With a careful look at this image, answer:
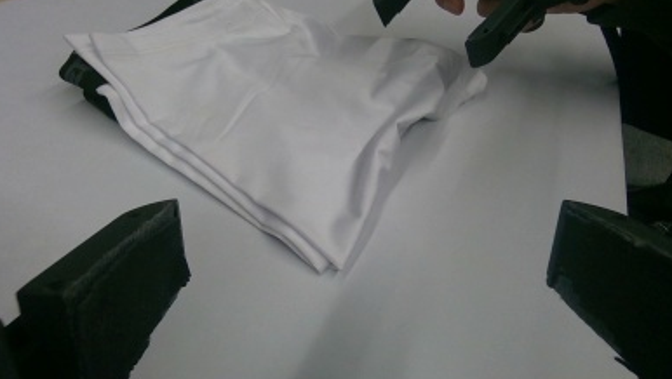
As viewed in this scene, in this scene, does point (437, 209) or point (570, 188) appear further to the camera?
point (570, 188)

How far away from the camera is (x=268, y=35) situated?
31.9 cm

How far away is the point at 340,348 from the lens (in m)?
0.168

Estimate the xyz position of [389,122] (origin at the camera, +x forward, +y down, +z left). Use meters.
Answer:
(0.265, -0.047, -0.037)

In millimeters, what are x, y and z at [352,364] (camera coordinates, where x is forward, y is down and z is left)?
(165, 76, -7)

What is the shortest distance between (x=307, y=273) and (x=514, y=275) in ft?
0.375

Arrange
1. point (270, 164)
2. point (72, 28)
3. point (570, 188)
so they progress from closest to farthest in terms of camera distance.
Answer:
point (270, 164) < point (570, 188) < point (72, 28)

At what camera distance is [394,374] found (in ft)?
0.538

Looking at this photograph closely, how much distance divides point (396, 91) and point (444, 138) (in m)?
0.050

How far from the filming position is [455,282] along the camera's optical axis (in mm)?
200

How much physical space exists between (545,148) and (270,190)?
21.4cm

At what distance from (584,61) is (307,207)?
36.6cm

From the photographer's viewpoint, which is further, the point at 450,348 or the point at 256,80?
the point at 256,80

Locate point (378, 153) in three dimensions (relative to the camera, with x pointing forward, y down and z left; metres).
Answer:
(0.228, -0.022, -0.026)

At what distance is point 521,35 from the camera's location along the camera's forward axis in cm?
41.7

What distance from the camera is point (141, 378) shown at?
0.148 meters

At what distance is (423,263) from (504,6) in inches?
6.14

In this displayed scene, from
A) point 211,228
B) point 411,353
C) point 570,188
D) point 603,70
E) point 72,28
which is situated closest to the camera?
point 411,353

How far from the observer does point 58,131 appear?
22.8 centimetres

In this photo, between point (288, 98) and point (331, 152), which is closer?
point (331, 152)

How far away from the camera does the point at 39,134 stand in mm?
224

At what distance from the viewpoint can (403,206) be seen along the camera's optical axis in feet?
0.752

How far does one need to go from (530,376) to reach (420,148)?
0.494 feet
